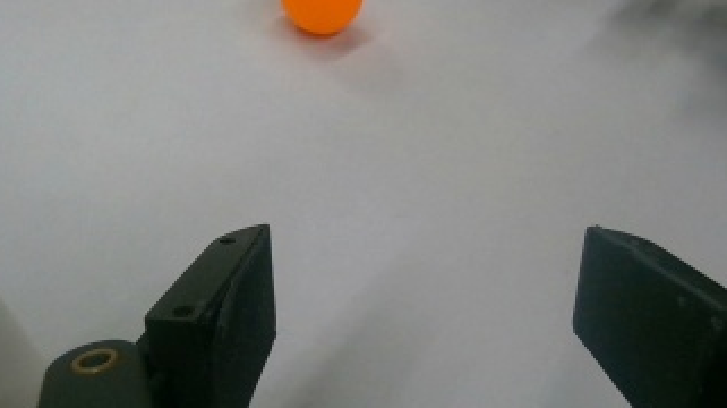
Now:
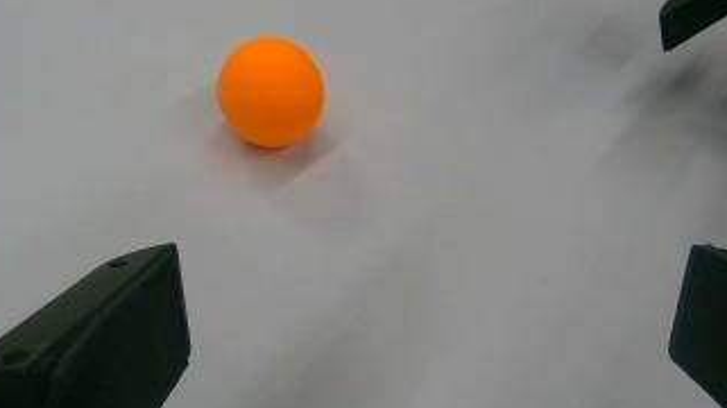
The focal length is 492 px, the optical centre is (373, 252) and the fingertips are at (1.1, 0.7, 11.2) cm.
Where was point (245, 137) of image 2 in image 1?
[302, 21]
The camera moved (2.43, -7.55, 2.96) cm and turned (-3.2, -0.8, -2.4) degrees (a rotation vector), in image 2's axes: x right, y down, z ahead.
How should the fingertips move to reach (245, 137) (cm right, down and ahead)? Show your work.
Same point in image 1: (302, 21)
Lens distortion: small
Corrected for the turn = (302, 21) rotated by (3.2, 0.8, 2.4) degrees = (318, -16)
Disparity in y = -16 - 137 = -153 px
Pixels from centre = -16 - 252 = -268 px
Depth = (focal length * move down - pixels from centre * move ahead) / disparity = (492 * (-7.55) - (-268) * 2.96) / (-153) = (-3714.6 - (-793.28)) / (-153) = -2921.32 / (-153) = 19.1 cm
Right of the camera = (x - centre x) * depth / focal length = (245 - 373) * 19.1 / 492 = -5.0 cm
Down from the camera = (y - centre y) * depth / focal length = (137 - 252) * 19.1 / 492 = -4.5 cm
From the fingertips = (right, down, depth) - fingertips = (-5.0, -4.5, 19.1) - (1.1, 0.7, 11.2) = (-6.1, -5.2, 7.9) cm
Between the fingers? no
